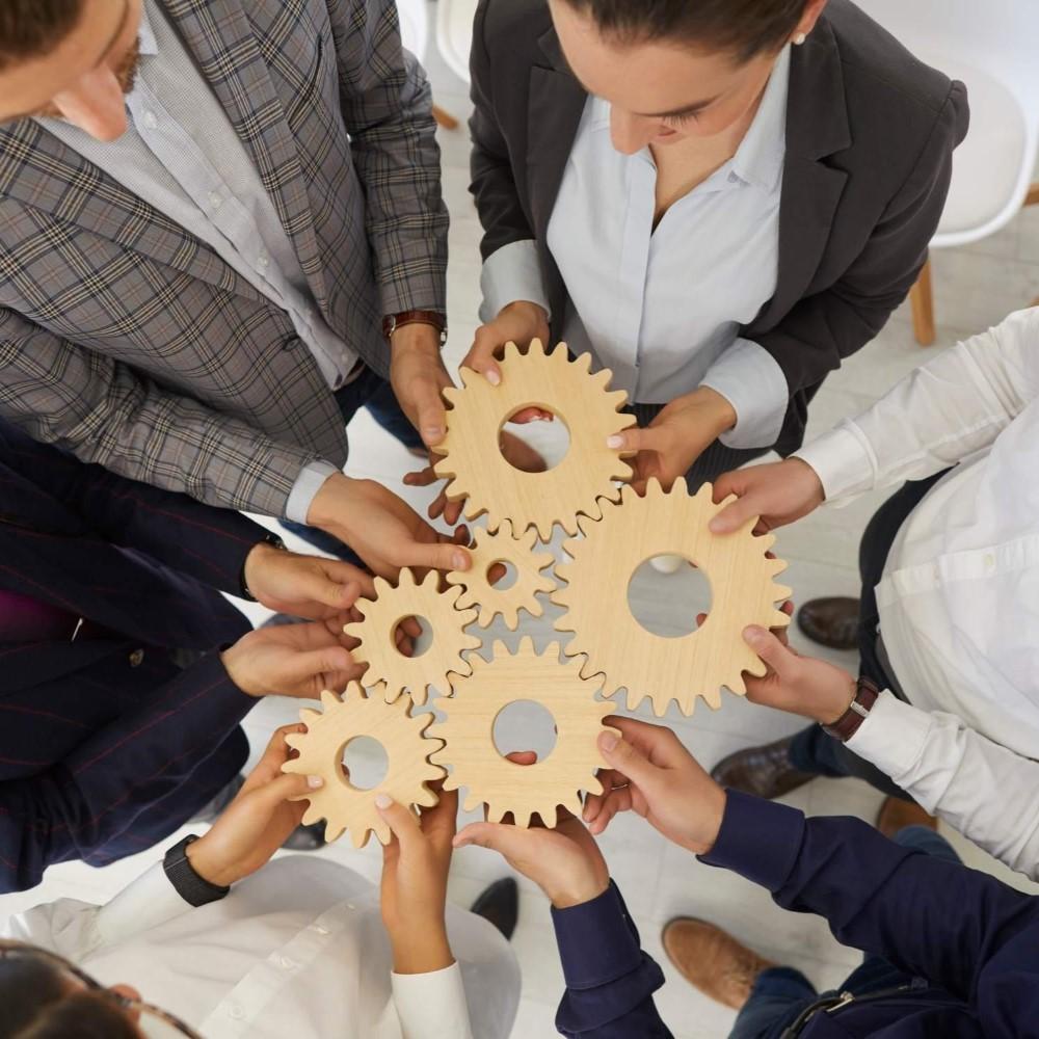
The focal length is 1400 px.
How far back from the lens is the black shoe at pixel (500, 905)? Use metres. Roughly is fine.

2.2

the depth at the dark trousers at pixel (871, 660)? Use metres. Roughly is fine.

1.9

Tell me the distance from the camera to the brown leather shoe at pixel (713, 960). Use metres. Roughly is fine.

2.2

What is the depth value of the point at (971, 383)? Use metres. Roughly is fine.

1.7

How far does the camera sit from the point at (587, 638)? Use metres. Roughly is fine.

1.6

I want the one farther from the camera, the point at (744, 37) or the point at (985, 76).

point at (985, 76)

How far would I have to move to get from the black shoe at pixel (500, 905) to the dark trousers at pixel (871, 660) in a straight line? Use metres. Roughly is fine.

0.7

